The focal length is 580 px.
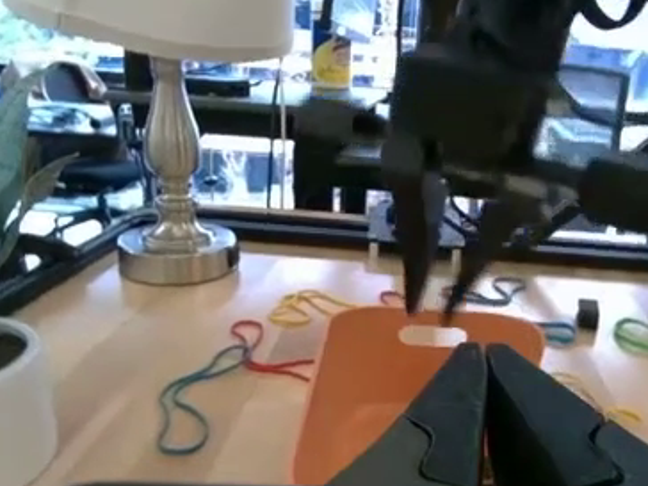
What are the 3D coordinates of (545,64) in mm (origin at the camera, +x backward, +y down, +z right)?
(-251, -81, 100)

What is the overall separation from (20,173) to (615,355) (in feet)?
1.562

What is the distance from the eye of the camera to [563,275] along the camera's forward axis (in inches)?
27.14

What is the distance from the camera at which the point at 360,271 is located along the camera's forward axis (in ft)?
2.253

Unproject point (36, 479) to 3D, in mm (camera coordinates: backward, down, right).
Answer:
(-351, 136, -162)

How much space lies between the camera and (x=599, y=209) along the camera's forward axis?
0.233 m

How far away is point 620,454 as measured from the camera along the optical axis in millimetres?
59

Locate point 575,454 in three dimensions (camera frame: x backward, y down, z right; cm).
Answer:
(-6.0, 2.4, 2.8)

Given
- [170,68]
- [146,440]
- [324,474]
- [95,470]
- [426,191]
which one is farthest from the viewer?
[170,68]

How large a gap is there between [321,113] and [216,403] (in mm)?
236

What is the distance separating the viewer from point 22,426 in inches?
13.31

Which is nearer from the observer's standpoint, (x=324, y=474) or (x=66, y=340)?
(x=324, y=474)

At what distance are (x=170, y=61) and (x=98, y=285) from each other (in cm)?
23.7

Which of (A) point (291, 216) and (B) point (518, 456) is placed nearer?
(B) point (518, 456)

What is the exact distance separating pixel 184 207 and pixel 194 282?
8.7 cm

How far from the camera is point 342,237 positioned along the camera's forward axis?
0.770 metres

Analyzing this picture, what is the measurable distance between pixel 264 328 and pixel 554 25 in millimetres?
372

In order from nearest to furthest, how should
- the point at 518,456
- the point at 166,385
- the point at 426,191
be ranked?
1. the point at 518,456
2. the point at 426,191
3. the point at 166,385

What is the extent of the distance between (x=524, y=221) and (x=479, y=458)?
8.47 inches

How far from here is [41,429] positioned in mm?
355

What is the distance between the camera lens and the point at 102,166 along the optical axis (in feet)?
7.868

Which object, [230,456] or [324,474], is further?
[230,456]

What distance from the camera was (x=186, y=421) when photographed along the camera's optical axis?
0.404 m
